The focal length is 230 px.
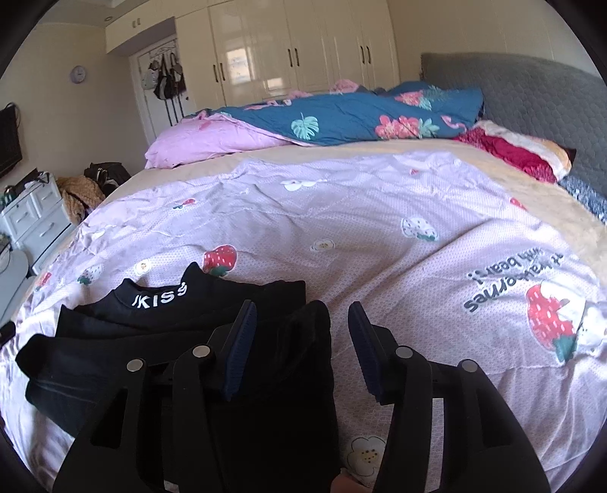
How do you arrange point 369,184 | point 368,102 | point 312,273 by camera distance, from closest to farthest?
point 312,273 < point 369,184 < point 368,102

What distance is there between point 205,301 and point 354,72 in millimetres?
2727

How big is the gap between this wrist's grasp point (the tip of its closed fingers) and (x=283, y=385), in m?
0.068

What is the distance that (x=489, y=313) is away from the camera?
0.180 m

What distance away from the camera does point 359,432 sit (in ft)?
0.402

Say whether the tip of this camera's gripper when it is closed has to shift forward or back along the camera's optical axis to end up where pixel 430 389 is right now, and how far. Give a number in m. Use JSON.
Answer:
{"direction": "back", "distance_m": 0.076}

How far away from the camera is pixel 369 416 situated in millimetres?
133

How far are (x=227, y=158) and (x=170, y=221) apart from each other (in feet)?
1.828

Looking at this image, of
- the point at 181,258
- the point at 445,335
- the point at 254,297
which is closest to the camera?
the point at 445,335

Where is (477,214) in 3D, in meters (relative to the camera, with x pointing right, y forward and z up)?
(0.306, 0.319, 0.060)

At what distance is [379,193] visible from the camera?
15.84 inches

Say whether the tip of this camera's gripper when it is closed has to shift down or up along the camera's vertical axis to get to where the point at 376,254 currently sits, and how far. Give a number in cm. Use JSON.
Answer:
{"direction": "up", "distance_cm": 3.0}

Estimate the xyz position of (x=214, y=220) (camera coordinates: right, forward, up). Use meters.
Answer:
(-0.165, 0.416, 0.055)

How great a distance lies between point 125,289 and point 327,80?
263.3 centimetres

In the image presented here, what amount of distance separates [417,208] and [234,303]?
1.060 ft

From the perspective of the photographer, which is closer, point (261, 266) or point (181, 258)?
point (261, 266)

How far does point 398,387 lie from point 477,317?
19.2 centimetres

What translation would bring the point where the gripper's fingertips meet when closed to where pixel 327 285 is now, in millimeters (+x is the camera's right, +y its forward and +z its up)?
(27, 125, -3)

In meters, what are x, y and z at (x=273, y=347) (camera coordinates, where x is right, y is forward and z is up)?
(-0.024, 0.181, -0.082)

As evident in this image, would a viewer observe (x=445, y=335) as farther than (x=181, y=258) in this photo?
No

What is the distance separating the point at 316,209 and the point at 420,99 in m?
0.887

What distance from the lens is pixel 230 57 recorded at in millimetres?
1727

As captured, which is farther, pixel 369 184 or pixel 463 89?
pixel 463 89

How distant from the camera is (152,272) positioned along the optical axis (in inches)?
12.39

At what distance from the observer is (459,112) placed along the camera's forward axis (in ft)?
2.543

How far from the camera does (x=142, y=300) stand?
251 millimetres

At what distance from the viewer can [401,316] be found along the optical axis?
0.208 meters
